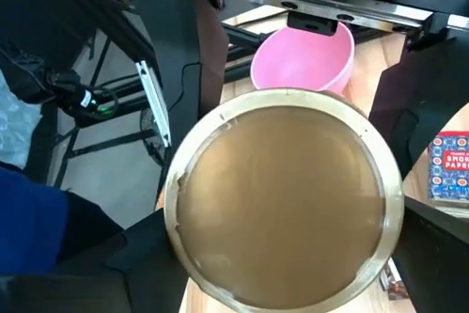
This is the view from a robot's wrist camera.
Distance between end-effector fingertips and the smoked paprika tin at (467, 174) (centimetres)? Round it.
27 centimetres

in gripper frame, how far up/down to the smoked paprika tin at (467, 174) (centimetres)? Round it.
7 centimetres down

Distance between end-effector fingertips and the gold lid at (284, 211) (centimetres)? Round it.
3 centimetres

